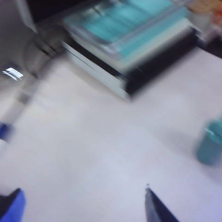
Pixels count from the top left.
side offset from the jaws to the sprayer at pixel (216, 141) - 177 millimeters to the right
remaining stroke from the gripper tips to the sprayer at pixel (216, 141) - 193 millimeters
